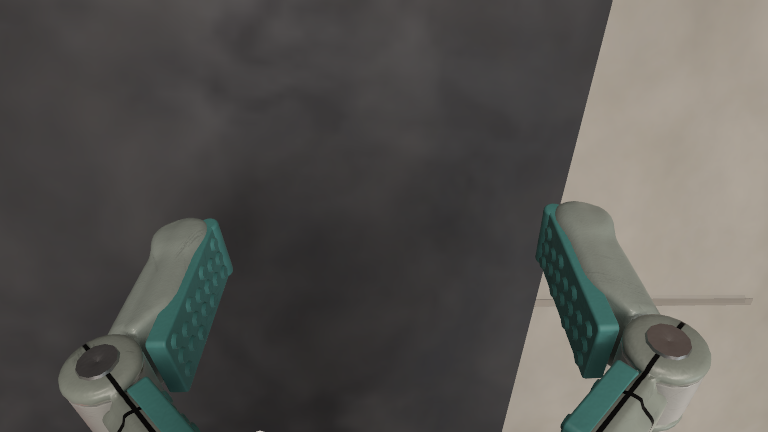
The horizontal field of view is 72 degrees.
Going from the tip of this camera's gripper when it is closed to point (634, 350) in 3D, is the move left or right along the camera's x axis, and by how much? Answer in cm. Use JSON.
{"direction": "right", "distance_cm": 4.0}

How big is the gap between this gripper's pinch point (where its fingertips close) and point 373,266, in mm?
65

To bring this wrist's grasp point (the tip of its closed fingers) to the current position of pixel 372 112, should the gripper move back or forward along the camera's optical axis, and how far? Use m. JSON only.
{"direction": "forward", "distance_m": 0.043}

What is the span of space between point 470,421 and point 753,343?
1.69 meters

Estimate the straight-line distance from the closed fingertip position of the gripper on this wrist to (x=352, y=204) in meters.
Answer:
0.06

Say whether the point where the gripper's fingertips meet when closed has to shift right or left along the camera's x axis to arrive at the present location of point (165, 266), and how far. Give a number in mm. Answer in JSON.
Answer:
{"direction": "left", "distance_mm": 42}

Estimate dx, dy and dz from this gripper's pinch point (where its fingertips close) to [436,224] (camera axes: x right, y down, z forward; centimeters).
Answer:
(1.9, -0.1, 6.3)

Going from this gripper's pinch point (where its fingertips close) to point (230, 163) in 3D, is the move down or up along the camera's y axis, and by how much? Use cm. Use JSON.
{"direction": "up", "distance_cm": 2.0}

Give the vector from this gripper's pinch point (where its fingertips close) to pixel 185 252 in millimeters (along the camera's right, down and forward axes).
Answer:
(-39, 3, -14)

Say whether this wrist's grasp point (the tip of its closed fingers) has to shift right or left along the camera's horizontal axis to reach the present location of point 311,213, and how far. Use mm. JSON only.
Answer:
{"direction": "left", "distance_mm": 23}

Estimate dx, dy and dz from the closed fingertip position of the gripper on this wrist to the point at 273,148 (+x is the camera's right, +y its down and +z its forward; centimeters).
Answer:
(-3.3, -2.5, 4.1)

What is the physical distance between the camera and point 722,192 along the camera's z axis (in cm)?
130.0

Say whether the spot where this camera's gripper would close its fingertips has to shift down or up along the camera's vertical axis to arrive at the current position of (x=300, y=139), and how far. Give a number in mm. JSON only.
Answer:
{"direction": "up", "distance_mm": 27}

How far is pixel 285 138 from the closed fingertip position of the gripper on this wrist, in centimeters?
5.7

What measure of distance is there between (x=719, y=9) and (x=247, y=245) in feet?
4.22

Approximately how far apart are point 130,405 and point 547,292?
4.257 ft

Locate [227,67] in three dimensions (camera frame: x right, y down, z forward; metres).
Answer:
(-0.044, -0.042, 0.149)

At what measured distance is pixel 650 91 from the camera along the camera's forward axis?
115.2 cm

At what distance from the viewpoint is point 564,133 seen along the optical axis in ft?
0.59

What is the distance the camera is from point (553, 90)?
0.17 m
